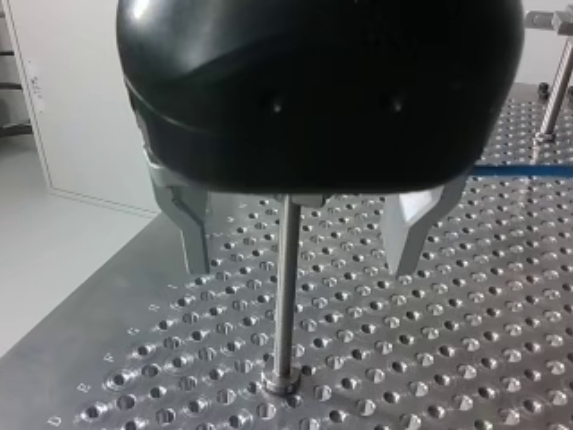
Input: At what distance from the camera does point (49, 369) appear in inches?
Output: Roughly 10.1 inches.
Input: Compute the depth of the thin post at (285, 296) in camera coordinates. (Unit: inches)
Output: Roughly 8.9 inches.
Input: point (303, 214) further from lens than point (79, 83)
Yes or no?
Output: No.
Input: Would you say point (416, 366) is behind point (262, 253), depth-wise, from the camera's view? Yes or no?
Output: No.
